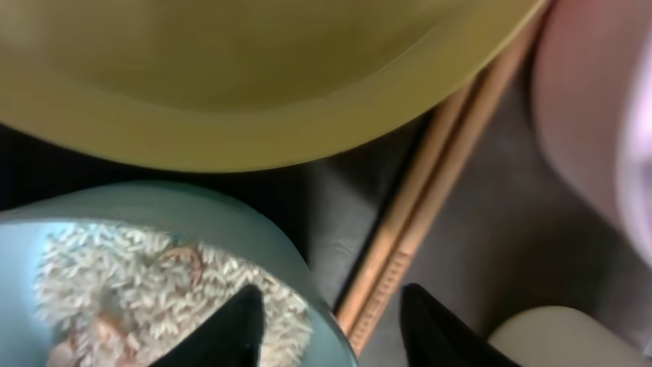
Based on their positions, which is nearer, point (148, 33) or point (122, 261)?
point (148, 33)

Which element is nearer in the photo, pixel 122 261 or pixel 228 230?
pixel 228 230

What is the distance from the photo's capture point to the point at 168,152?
76 millimetres

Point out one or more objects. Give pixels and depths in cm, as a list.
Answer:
- chopsticks (428, 194): 11.3 cm
- rice (122, 275): 10.7 cm
- light blue bowl (204, 204): 9.1 cm

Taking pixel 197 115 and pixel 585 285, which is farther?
pixel 585 285

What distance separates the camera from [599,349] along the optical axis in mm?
119

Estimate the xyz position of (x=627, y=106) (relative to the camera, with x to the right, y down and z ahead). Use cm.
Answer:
(5.9, -1.5, 6.5)

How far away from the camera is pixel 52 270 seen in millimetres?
105

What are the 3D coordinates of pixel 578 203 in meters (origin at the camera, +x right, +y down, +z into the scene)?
(0.098, 0.007, 0.129)

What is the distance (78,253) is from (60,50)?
6.1 cm

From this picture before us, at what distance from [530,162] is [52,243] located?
162 mm

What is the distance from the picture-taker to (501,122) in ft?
0.366

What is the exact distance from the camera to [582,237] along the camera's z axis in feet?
0.444

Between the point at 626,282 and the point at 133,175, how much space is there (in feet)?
0.678

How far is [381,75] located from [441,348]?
68 mm

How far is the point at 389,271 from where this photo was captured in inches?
4.78

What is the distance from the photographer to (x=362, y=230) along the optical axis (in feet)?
0.396

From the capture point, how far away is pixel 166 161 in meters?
0.074
